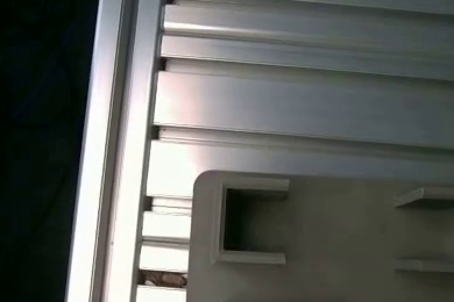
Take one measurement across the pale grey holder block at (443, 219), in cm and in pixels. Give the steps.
Physical size ≈ 3.8 cm
Opposite edges: (443, 187), (443, 271)
Size in pixels = 271 - 187 = 84 px
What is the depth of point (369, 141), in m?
0.256
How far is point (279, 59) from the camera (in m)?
0.261
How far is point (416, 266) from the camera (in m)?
0.212
